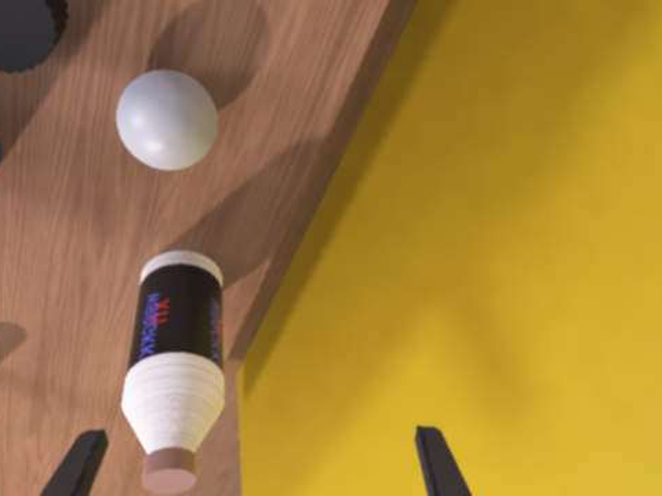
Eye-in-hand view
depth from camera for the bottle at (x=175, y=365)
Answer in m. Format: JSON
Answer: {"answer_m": 0.318}
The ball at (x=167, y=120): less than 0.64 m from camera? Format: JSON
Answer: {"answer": true}
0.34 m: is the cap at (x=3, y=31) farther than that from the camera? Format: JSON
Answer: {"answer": false}
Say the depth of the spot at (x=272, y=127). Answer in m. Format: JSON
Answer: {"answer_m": 0.346}
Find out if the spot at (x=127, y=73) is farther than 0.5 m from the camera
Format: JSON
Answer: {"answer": false}
